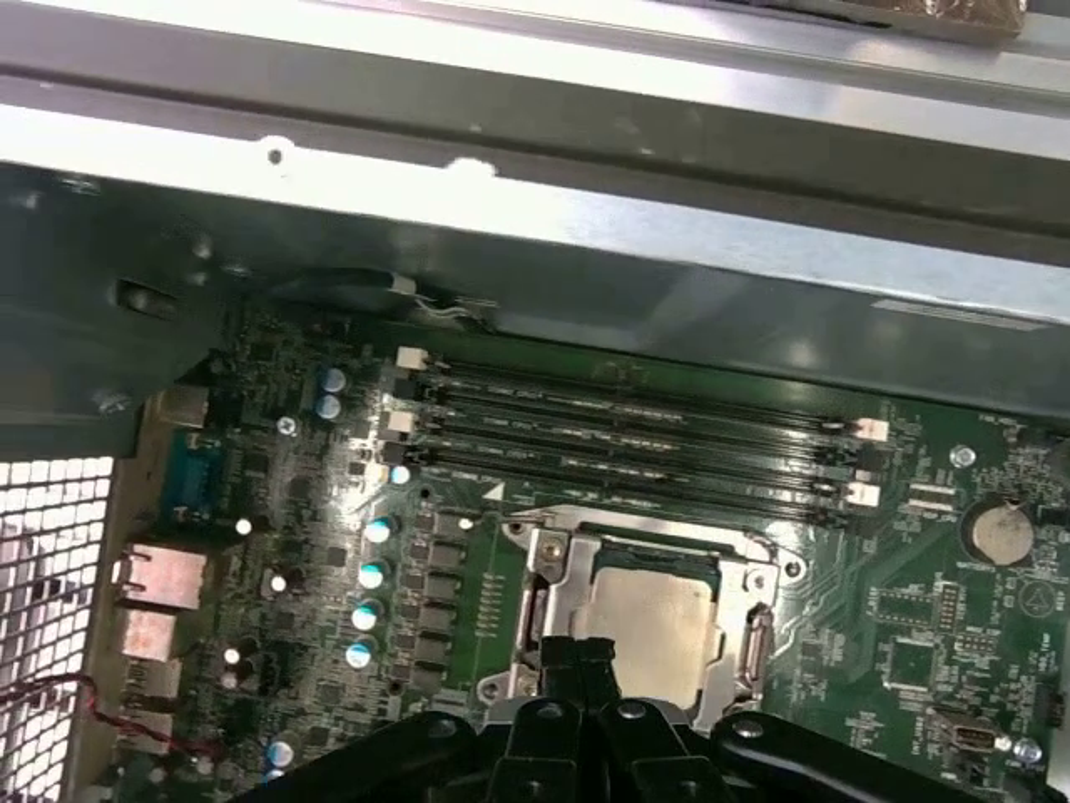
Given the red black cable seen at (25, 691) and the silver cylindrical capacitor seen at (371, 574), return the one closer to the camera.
red black cable

